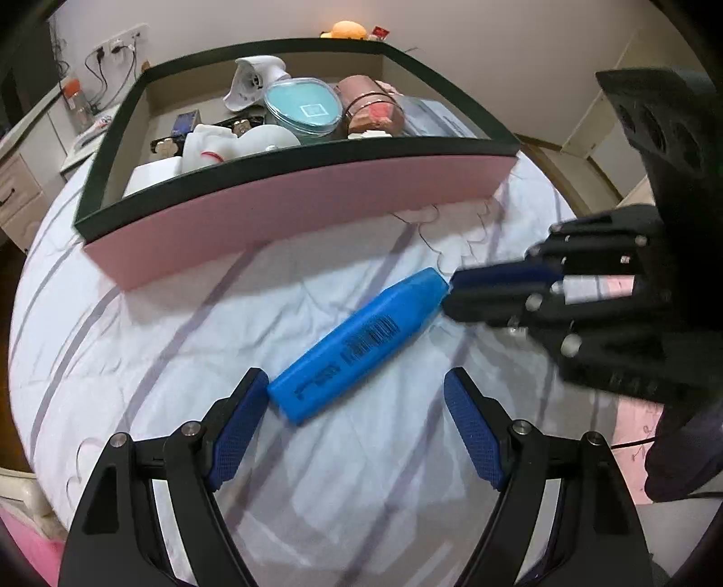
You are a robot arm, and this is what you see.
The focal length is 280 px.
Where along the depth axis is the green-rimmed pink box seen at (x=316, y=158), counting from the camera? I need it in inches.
~4.3 inches
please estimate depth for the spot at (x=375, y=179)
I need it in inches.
~5.3 inches
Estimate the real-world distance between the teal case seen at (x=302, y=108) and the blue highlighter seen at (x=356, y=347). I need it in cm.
~15.8 centimetres
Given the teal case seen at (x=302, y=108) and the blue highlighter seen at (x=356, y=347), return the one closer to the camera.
the blue highlighter
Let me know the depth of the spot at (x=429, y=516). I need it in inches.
~3.8 inches
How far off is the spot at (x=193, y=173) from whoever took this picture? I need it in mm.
~89 millimetres
